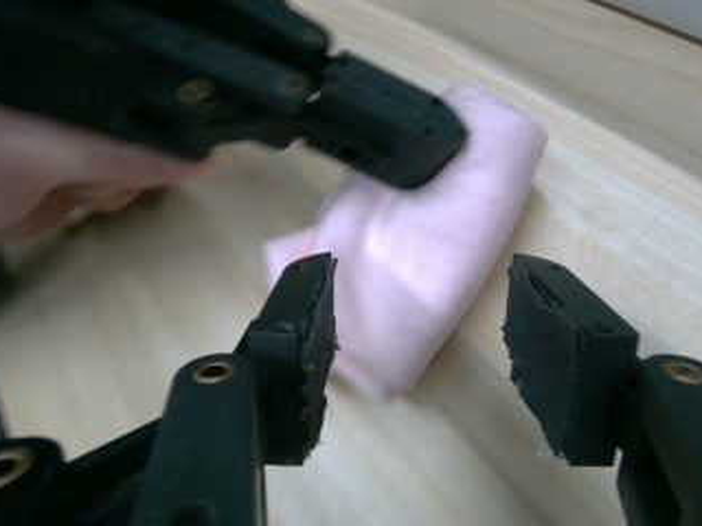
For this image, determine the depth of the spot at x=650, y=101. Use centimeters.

14.7 centimeters.

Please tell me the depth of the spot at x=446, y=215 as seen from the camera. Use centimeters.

12.5 centimeters.

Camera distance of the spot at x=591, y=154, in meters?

0.147 meters.

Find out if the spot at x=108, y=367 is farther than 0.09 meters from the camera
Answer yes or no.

Yes.

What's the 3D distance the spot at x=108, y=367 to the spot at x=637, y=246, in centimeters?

18.2 centimeters.

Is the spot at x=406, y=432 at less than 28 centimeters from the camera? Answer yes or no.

Yes.

